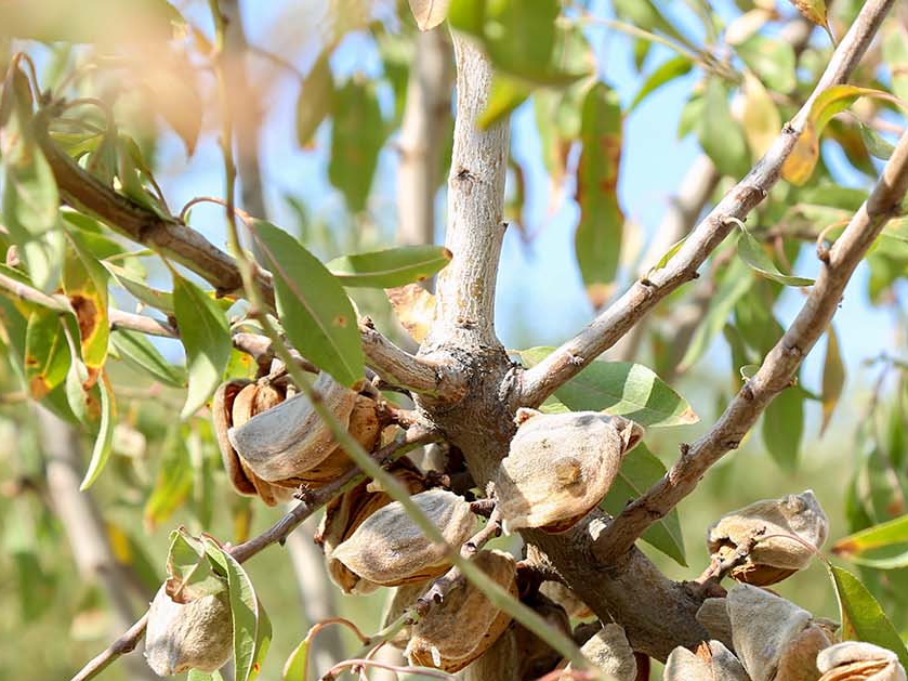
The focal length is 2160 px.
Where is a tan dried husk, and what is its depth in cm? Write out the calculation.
Pixel: (304, 437)
Edges: (241, 462), (374, 408)
Span in the image = sqrt((374 - 241)^2 + (462 - 408)^2) = 144 px
Real span ≈ 3.9 cm
Depth = focal length * real span / span in the image = 2160 * 3.9 / 144 = 58.5 cm
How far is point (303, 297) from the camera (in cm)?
53.7
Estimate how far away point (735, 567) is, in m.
0.624
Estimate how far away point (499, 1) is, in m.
0.438
